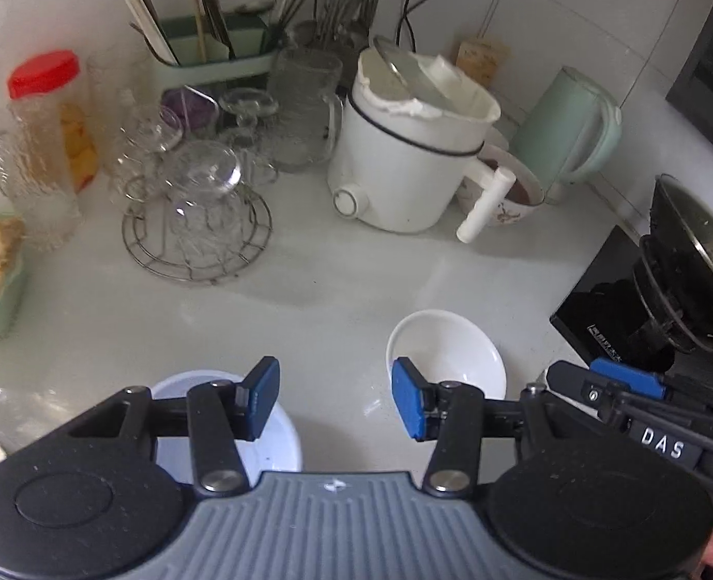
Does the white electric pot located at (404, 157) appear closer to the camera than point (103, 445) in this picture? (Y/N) N
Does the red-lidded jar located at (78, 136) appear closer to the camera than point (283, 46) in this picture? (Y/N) Y
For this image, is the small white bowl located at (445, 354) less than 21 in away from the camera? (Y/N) Y
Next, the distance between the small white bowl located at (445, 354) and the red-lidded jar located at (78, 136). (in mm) Best guess: 471 mm.
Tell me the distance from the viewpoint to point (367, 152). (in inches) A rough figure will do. 15 in from the camera.
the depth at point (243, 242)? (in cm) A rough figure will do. Somewhere near 39 cm.
